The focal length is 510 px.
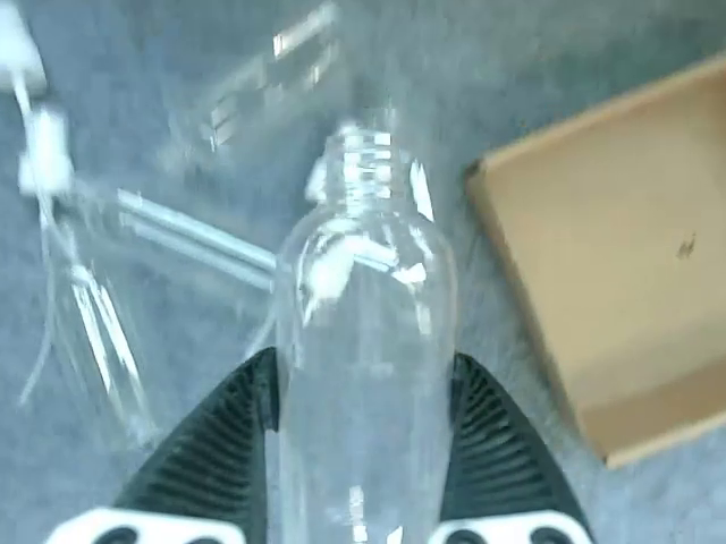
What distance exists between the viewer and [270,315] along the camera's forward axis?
0.864ft

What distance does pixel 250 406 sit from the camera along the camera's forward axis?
105 mm

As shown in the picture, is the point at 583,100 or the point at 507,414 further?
the point at 583,100

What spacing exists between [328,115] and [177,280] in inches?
4.50

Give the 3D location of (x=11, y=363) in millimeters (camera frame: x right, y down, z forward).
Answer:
(-188, 47, 264)

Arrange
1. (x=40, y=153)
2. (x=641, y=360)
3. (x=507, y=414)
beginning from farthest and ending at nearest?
(x=641, y=360), (x=40, y=153), (x=507, y=414)

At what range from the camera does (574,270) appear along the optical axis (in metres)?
0.263

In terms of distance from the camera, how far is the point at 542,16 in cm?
26.0

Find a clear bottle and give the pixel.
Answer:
(363,272)

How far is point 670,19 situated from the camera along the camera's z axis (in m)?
0.260

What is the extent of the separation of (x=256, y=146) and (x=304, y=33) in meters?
0.062

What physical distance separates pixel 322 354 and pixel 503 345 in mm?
161

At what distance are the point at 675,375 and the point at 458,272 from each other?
0.124 metres

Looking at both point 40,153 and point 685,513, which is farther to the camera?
point 685,513

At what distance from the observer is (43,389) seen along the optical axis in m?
0.264

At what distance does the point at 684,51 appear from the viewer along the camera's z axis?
26.1cm

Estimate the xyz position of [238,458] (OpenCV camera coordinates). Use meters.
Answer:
(-0.025, 0.033, 0.091)

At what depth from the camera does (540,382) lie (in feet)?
0.875

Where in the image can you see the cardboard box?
(613, 248)
